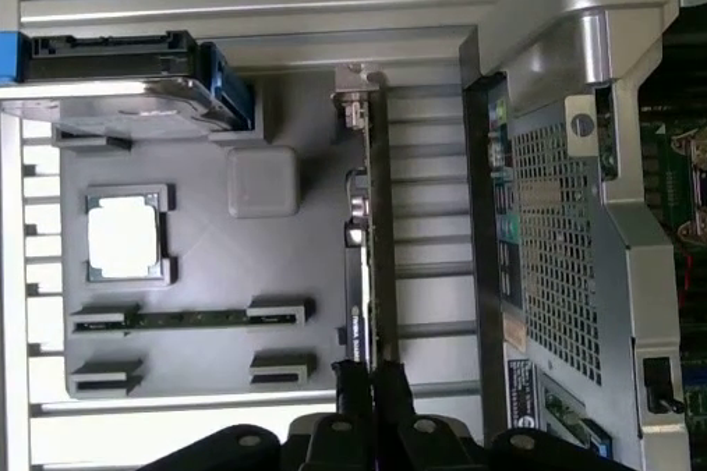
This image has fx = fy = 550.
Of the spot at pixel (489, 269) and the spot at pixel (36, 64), the spot at pixel (489, 269) is lower.
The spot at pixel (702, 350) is 0.02 m above the work surface.
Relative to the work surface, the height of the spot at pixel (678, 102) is 0.02 m.
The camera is 0.37 m above the work surface.
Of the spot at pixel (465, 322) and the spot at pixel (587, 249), the spot at pixel (587, 249) is higher.
